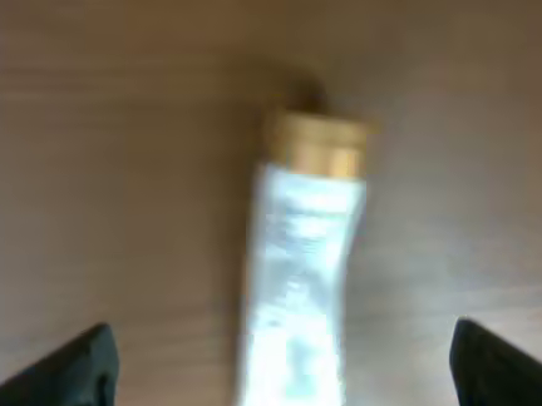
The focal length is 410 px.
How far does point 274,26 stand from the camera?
0.186m

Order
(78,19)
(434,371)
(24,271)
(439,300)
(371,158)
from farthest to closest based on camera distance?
(434,371)
(439,300)
(371,158)
(24,271)
(78,19)

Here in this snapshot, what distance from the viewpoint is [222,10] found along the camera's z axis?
178 mm

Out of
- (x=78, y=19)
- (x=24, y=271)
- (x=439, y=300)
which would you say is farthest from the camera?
(x=439, y=300)

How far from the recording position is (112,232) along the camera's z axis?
0.198 meters

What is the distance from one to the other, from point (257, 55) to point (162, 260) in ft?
0.363

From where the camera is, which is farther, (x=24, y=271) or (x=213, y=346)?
(x=213, y=346)

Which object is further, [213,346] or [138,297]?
[213,346]

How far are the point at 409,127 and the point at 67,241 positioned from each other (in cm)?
18.4

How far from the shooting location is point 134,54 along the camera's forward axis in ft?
0.574

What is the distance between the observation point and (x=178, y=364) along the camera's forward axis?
232 millimetres

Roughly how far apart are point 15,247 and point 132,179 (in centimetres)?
6.0

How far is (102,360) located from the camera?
91 millimetres

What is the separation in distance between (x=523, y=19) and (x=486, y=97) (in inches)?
1.81

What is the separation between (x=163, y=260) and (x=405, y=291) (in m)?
0.154

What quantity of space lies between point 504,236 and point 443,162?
0.081m

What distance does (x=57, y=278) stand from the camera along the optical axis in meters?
0.198

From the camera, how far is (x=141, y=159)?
0.624 ft

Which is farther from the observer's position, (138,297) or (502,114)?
(502,114)

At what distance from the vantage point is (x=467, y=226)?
0.258m

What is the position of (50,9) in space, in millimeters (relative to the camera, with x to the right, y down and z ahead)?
(-87, -76, 162)

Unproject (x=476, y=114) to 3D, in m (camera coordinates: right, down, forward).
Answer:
(0.120, -0.052, 0.232)

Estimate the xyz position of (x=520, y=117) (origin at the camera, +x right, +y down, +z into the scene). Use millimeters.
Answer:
(152, -53, 241)
